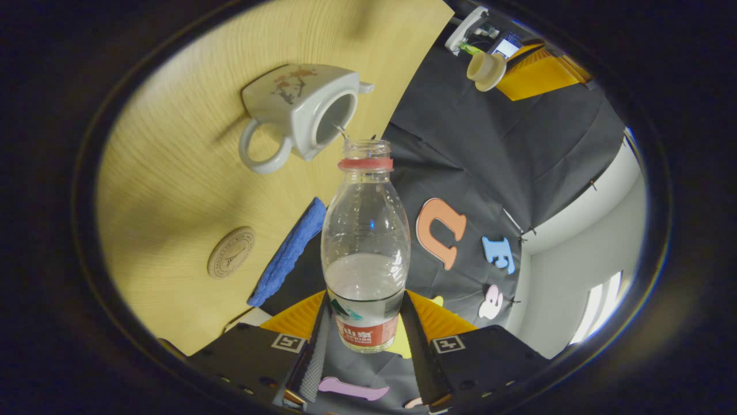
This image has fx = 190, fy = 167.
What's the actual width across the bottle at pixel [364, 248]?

5.0 centimetres

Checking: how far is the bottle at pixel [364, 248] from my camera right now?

9.7 centimetres

